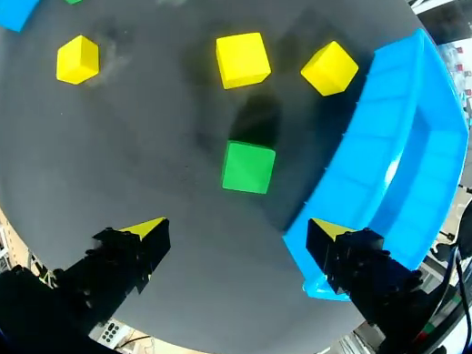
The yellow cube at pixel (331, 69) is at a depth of 0.12 meters.
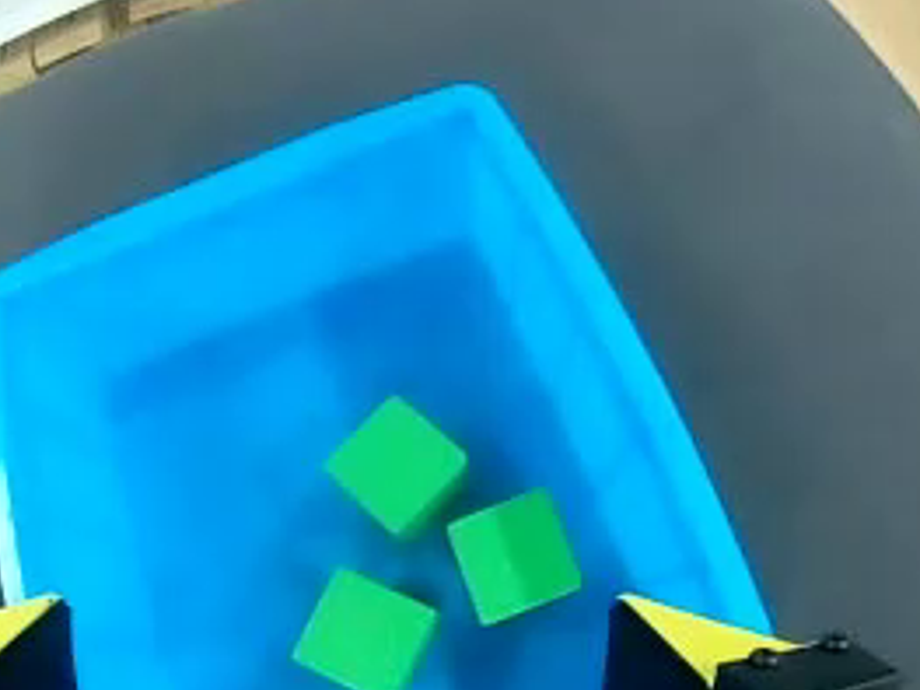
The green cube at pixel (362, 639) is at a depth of 0.19 meters.
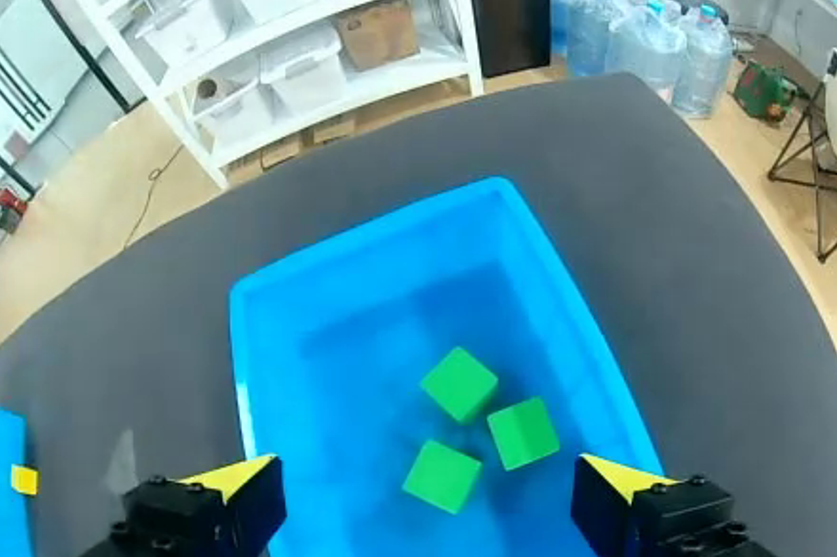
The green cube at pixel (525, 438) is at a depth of 0.19 meters.
